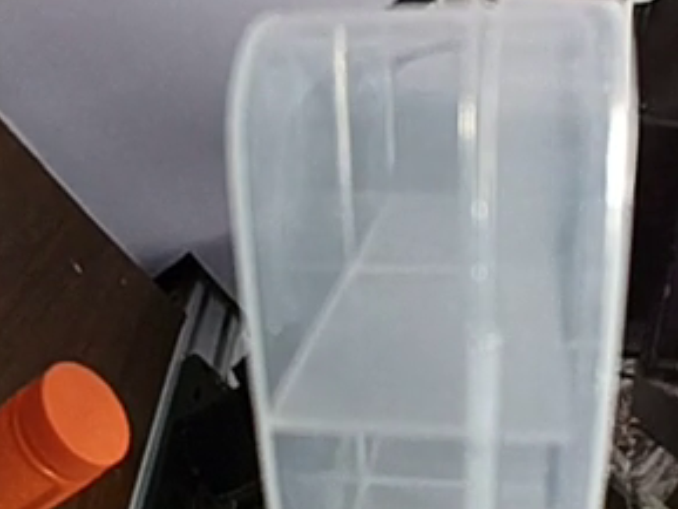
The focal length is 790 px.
the spot at pixel x=585, y=444 depth estimate = 4.3 centimetres
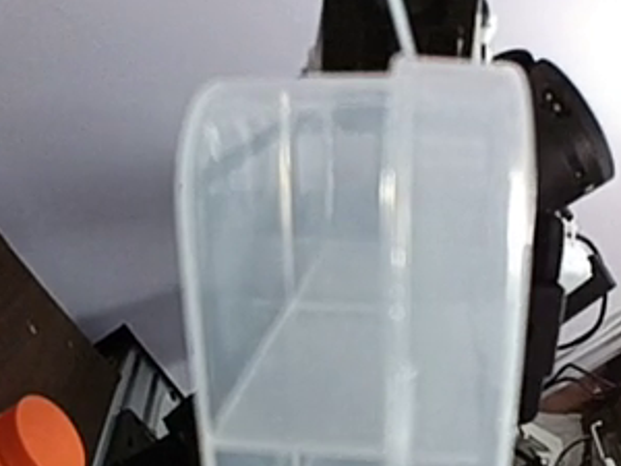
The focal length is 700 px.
the spot at pixel x=243, y=266 depth estimate = 4.4 centimetres
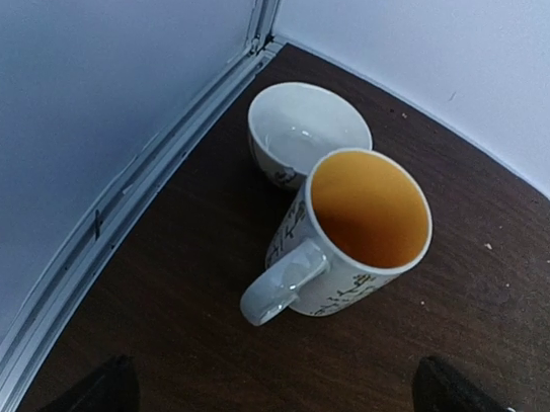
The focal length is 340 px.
the spot at pixel x=346, y=383 depth estimate = 25.6 centimetres
